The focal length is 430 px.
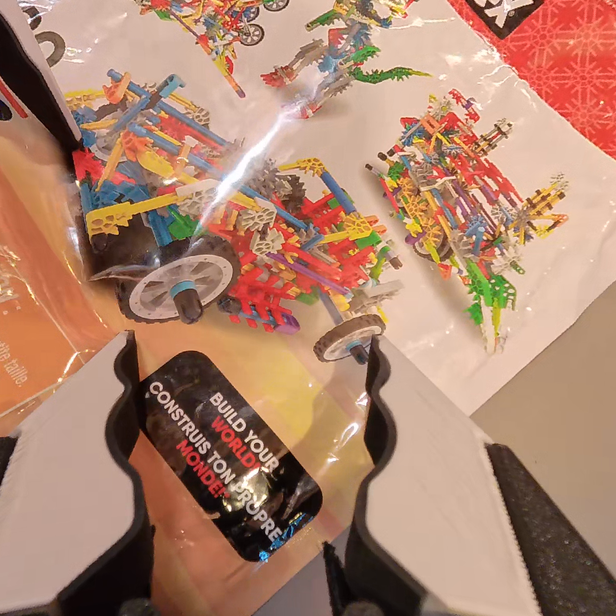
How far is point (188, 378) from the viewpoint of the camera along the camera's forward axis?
143 millimetres

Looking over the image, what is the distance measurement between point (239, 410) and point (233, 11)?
171 mm

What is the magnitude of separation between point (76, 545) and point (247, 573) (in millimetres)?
84

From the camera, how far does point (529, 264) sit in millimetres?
180

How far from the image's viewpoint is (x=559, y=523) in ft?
0.243

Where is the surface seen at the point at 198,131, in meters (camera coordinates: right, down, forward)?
(-0.046, -0.067, 0.181)

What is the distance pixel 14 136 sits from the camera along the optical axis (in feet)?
0.556

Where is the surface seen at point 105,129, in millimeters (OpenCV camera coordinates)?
(-83, -68, 176)

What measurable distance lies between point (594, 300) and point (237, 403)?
0.138 meters

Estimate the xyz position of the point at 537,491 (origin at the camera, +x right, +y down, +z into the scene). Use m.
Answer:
(0.041, 0.035, 0.080)

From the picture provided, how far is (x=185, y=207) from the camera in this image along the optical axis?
0.167m

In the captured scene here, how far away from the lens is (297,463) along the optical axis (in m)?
0.139

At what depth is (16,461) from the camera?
0.072 metres

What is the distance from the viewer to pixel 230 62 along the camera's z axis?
19.5 centimetres

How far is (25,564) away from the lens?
5.4cm
